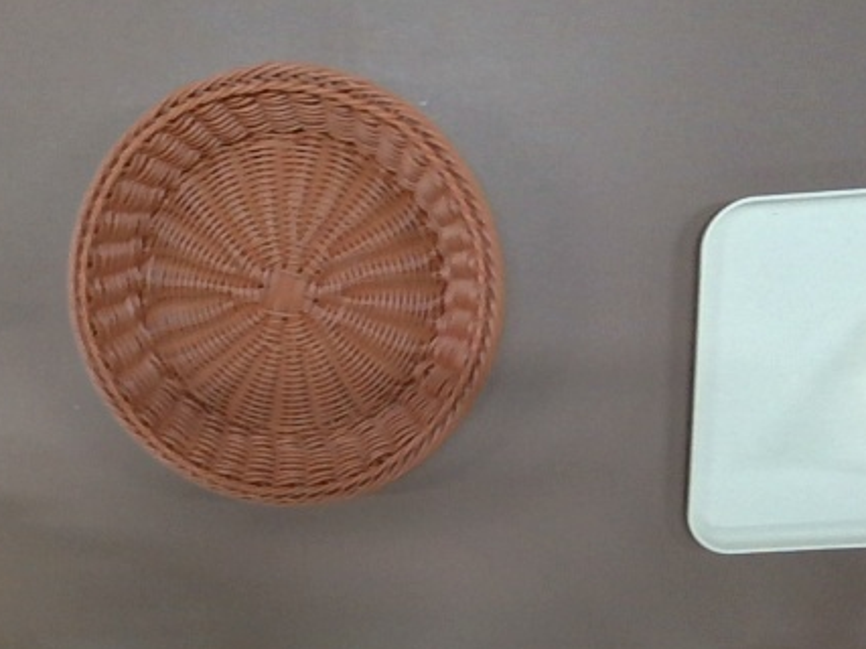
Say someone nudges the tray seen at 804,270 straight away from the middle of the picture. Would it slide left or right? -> right
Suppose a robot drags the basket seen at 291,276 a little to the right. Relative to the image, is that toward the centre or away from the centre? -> toward the centre
